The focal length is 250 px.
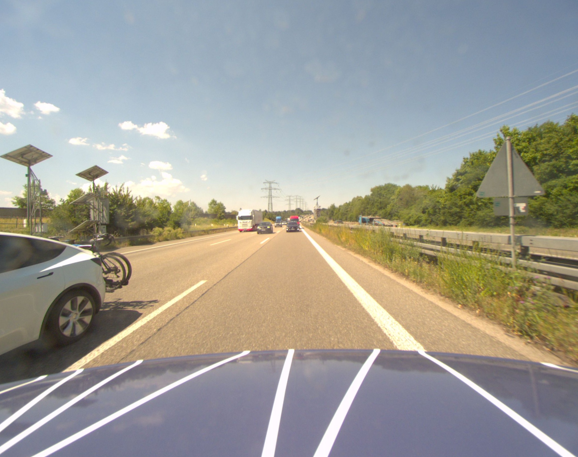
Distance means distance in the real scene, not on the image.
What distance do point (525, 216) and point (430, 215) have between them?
5085cm

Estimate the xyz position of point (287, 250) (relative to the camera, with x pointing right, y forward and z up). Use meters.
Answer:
(-0.08, 14.25, -1.22)

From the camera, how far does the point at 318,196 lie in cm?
4944

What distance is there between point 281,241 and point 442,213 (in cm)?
3752

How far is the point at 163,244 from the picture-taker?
878 inches

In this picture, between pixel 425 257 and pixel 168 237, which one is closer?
pixel 425 257

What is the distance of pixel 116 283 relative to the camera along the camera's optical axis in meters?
4.97

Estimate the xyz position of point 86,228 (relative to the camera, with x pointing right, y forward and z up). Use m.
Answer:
(-15.61, 19.71, -0.02)

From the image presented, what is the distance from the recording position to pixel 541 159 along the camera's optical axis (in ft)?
92.9

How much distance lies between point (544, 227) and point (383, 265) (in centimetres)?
3057

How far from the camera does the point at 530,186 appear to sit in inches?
176

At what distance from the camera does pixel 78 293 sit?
3590mm

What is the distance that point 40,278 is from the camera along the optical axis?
3.25 meters

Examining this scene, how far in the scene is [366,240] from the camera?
34.1 ft

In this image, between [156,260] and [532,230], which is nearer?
[156,260]

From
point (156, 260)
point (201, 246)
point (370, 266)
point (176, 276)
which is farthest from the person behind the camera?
point (201, 246)

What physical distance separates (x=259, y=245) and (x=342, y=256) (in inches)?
300

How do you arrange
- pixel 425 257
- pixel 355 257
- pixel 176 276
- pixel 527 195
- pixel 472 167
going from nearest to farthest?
pixel 527 195, pixel 425 257, pixel 176 276, pixel 355 257, pixel 472 167

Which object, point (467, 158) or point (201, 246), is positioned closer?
point (201, 246)

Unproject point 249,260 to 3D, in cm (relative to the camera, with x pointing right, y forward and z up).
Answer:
(-177, 1129, -140)

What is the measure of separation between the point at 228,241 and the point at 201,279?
15376mm

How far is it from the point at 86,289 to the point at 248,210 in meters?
40.6

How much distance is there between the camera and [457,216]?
40.8 metres
